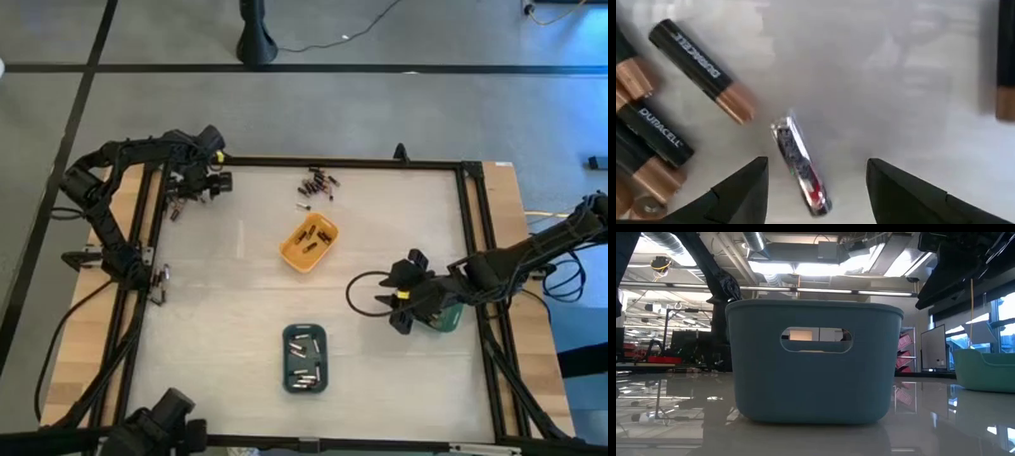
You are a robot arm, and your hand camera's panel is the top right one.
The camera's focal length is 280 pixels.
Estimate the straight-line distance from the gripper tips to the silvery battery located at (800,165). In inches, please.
Around 0.2 inches
